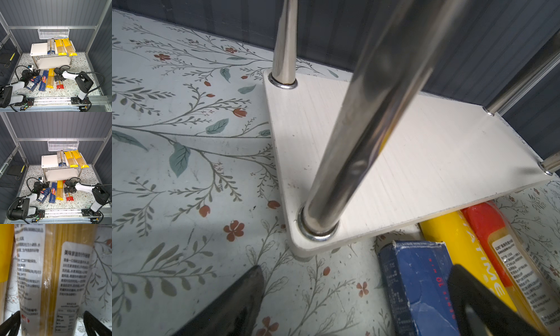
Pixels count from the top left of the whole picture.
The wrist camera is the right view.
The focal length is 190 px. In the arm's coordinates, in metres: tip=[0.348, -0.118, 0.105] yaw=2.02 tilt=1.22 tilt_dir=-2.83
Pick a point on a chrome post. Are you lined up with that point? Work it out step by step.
Chrome post: at (349, 146)
Where the gripper would land, going straight down: (315, 307)
Error right in the picture ≈ -0.021 m (measured in the arm's xy plane; from this camera angle, the point appears right of the landing spot)
Error up in the picture ≈ 0.028 m
Picture right, in the arm's axes = (cos(yaw), sin(yaw)) = (cos(2.02), sin(2.02)) = (-0.434, 0.901)
Picture up, in the arm's axes = (-sin(yaw), cos(yaw)) = (-0.901, -0.434)
Move = error right × picture right + error up × picture up = -0.021 × (-0.434, 0.901) + 0.028 × (-0.901, -0.434) = (-0.016, -0.031) m
Goal = tip + move = (0.348, -0.118) + (-0.016, -0.031) = (0.332, -0.149) m
Distance to move = √((-0.016)² + (-0.031)²) = 0.035 m
Lined up (within 0.02 m)? 0.035 ≥ 0.02, so no
